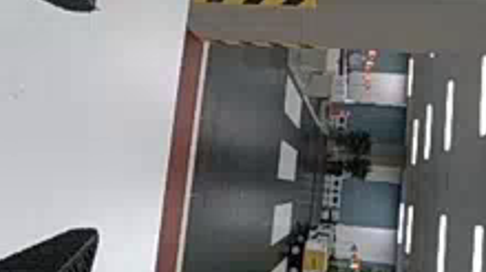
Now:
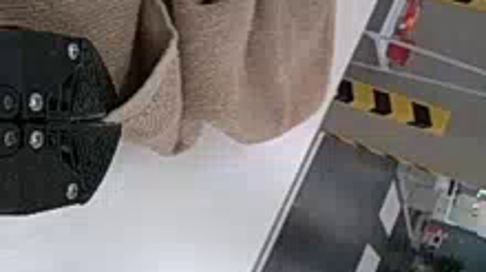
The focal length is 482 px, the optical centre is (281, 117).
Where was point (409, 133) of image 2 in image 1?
[286, 14]
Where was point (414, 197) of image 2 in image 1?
[311, 87]
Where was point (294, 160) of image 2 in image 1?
[181, 7]
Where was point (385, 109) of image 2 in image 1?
out of view
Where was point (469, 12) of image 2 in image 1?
out of view
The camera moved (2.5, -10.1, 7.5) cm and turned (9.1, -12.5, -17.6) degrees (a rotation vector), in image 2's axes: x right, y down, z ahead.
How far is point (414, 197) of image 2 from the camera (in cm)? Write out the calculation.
In image 1: (311, 87)
Lens distortion: small
With the camera's turn undone = (311, 87) rotated by (-9.1, 12.5, 17.6) degrees = (415, 191)
Shift in y = 191 − 197 = -6 px, too small to triangulate
Depth by eye ≈ 803.8 cm
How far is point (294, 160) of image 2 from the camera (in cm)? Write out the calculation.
In image 1: (181, 7)
Lens distortion: small
With the camera's turn undone = (181, 7) rotated by (-9.1, 12.5, 17.6) degrees = (312, 77)
Shift in y = 77 − 160 = -83 px
Pixels from centre = 77 − 117 = -40 px
Depth = (focal length × move down − pixels from centre × move ahead) / shift = (482 × (-10.1) − (-40) × 7.5) / (-83) = (-4868.2 − (-300)) / (-83) = -4568.2 / (-83) = 55.0 cm
